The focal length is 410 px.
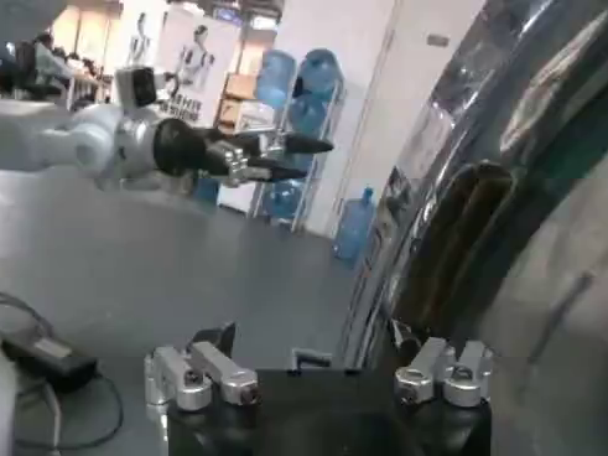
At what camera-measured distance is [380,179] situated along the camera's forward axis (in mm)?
2645

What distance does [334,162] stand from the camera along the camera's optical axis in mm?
2674

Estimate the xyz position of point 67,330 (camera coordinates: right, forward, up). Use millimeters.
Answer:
(-645, 1092, -278)

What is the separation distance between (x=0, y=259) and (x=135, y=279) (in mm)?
428

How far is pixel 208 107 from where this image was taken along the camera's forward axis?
9.403 ft

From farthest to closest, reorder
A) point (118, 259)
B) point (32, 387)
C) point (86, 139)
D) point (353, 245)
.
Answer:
point (353, 245)
point (118, 259)
point (32, 387)
point (86, 139)

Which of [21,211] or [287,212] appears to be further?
[287,212]

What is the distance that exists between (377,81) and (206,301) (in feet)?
5.788

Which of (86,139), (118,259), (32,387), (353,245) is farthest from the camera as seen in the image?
(353,245)

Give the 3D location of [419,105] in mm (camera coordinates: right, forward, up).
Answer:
(695, 2500, 736)

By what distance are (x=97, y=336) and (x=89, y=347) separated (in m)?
0.054

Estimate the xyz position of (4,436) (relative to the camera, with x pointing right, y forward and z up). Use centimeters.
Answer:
(-37.4, 49.4, -26.0)

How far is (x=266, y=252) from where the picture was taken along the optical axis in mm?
2228

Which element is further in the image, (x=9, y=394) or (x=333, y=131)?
(x=333, y=131)

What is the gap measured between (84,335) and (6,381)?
1.922ft

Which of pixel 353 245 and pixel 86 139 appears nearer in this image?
pixel 86 139

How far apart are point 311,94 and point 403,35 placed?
0.637 metres

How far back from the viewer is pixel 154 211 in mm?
2327

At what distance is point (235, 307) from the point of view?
4.935ft

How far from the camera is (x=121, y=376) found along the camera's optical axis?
38.85 inches

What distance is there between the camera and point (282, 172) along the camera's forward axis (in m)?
0.435

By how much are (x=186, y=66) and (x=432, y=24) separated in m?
1.626

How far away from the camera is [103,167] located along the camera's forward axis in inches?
20.17
